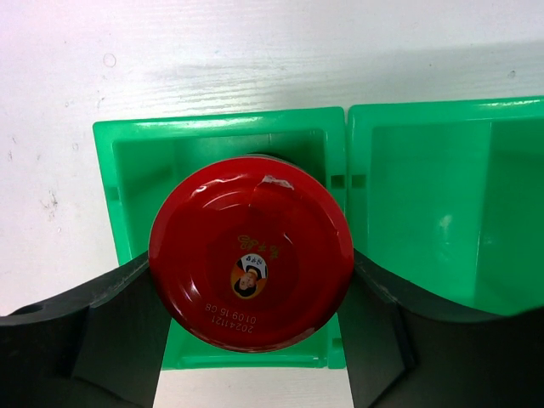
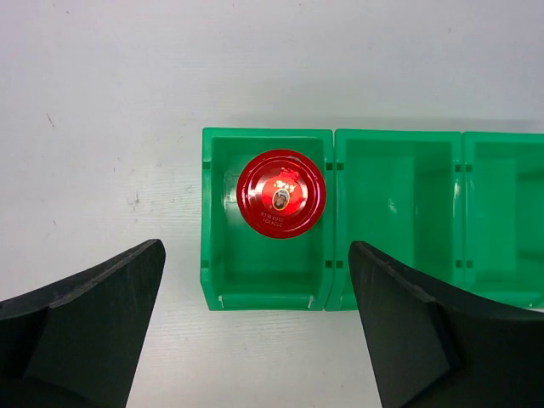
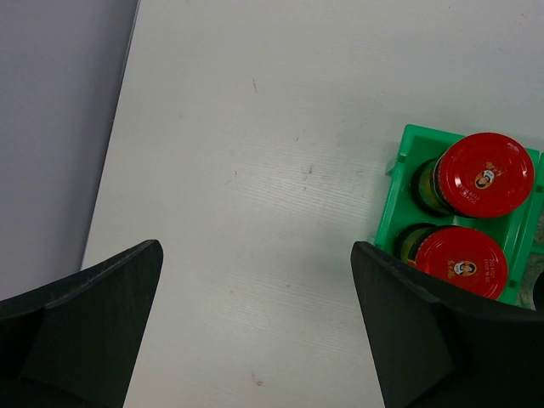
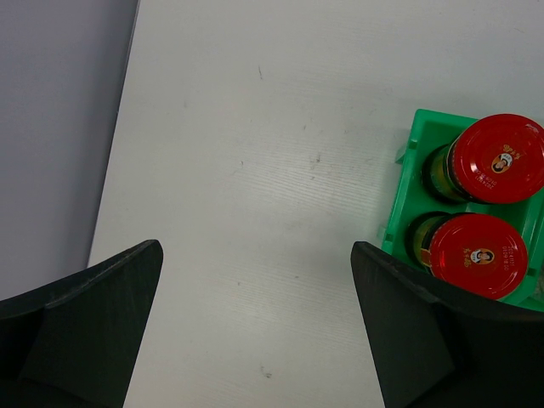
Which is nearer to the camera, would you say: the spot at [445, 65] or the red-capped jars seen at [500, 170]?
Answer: the red-capped jars seen at [500, 170]
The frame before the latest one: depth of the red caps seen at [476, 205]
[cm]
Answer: ~25.0 cm
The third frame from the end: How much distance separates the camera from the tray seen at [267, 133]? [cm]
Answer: ~29.8 cm
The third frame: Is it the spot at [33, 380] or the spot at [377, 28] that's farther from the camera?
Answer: the spot at [377, 28]
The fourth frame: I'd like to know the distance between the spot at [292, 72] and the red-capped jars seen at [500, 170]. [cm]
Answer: ~26.3 cm
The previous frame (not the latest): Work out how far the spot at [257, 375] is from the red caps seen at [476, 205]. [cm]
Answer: ~32.3 cm
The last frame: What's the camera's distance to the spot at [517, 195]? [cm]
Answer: ~23.7 cm
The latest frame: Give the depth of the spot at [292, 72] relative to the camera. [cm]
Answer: ~41.2 cm
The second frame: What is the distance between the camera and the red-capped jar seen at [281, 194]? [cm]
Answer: ~24.0 cm
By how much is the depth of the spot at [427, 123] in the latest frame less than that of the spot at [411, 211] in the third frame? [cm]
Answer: 7.3 cm
